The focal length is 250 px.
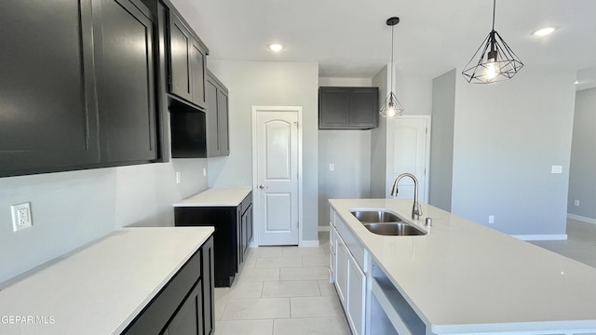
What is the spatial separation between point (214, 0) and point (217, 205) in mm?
1892

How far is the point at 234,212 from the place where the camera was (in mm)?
2613

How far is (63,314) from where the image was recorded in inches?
32.0

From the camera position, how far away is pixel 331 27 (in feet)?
8.57

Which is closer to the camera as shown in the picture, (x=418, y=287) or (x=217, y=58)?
(x=418, y=287)

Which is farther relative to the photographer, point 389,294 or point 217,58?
point 217,58

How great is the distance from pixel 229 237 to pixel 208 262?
0.99m

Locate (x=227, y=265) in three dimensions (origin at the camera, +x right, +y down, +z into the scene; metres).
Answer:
(-0.75, 1.04, 2.63)

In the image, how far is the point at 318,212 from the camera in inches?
180

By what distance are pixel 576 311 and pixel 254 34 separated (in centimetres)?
313

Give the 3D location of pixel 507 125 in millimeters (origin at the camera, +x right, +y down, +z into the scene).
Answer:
(3355, -677, 3963)

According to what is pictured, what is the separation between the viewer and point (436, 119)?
434 cm

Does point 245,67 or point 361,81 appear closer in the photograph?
point 245,67

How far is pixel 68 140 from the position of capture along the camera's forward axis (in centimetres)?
93

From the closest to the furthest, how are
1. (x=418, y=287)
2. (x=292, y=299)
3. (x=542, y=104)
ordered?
(x=418, y=287)
(x=292, y=299)
(x=542, y=104)

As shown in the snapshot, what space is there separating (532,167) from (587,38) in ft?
6.40

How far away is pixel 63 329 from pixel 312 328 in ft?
5.63

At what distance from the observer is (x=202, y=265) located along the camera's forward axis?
1549mm

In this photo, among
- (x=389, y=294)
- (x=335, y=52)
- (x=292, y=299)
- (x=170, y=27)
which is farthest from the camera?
(x=335, y=52)

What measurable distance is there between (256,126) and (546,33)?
3.59 m

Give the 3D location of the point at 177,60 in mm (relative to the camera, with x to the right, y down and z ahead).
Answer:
(-840, -749, 1729)

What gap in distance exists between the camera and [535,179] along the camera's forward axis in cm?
403

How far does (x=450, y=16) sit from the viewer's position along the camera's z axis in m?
2.38
